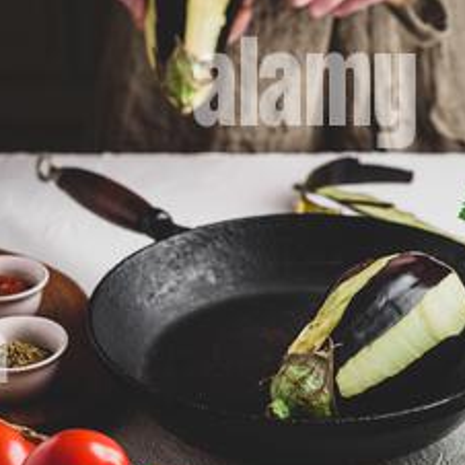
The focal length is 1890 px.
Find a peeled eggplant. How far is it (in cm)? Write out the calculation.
Position in the image: (371, 332)
Edges: (270, 406), (453, 272)
Apparent size = √((453 − 270)² + (406 − 272)²) = 227 px
Real size ≈ 13.5 cm
Depth = focal length × real size ÷ apparent size = 1890 × 13.5 ÷ 227 = 112.4 cm
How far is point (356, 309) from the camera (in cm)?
113.2
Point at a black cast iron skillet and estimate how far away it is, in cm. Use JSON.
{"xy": [249, 317], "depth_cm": 129.7}
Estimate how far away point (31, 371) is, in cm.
118.4
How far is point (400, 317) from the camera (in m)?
1.124
